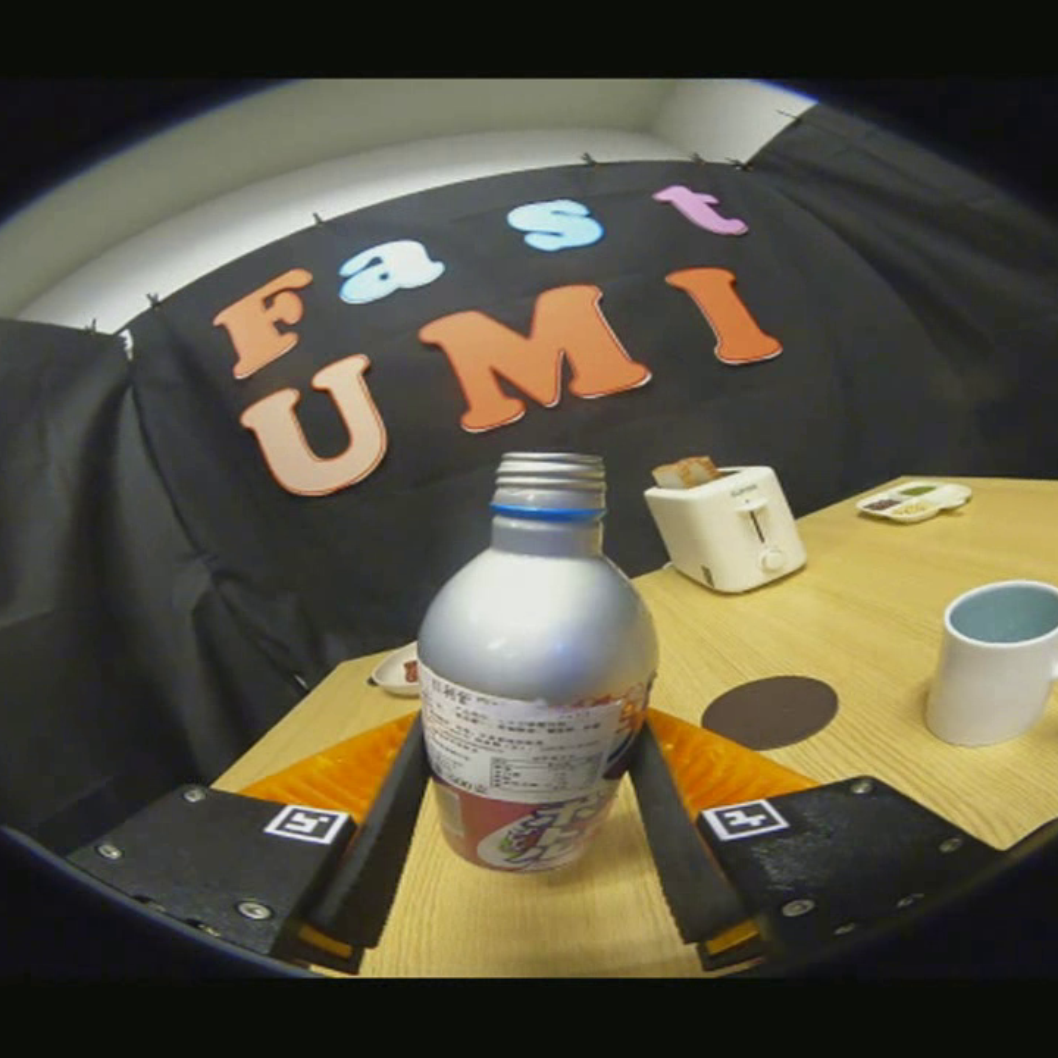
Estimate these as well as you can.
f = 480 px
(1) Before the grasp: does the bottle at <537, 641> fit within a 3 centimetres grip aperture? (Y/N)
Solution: N
